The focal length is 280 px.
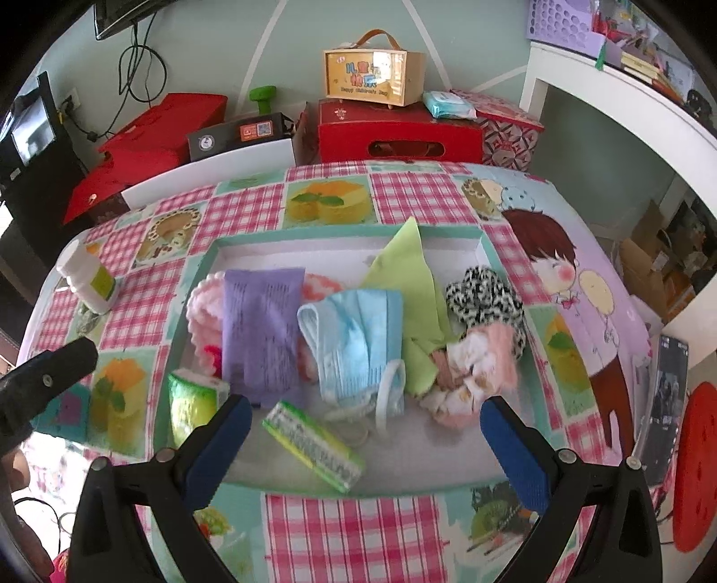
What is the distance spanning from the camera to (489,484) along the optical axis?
0.529ft

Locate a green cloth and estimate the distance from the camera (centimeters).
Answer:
(407, 278), 23.7 centimeters

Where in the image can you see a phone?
[667, 403]

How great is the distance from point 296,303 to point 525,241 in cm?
28.6

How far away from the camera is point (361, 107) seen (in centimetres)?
47.2

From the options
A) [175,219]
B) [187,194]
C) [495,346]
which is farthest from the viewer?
[187,194]

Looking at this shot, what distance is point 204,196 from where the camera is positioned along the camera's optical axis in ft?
1.174

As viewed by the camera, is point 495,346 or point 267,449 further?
point 267,449

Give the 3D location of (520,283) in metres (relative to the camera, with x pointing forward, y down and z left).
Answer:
(0.261, -0.035, -0.168)

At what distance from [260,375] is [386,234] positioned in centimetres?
18.1

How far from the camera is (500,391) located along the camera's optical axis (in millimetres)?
145

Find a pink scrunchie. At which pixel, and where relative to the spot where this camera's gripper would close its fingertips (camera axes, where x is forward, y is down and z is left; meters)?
(474, 372), offset (0.032, -0.001, -0.069)

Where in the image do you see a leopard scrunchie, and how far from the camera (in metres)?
(485, 295), 0.212 metres

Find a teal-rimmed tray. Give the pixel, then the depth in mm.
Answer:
(313,234), 268 mm

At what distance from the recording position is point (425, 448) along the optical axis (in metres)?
0.178

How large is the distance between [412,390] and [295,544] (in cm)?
14.1

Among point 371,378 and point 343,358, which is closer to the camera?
point 371,378

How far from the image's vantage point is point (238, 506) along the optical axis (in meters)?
0.154

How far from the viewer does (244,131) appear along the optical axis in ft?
1.220

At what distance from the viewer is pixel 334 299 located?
197mm

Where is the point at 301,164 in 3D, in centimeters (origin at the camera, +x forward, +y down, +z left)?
(45.6, -28.6, 11.7)

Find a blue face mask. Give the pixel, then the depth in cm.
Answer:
[354, 332], 18.3 cm

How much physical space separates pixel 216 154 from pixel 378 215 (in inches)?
13.35
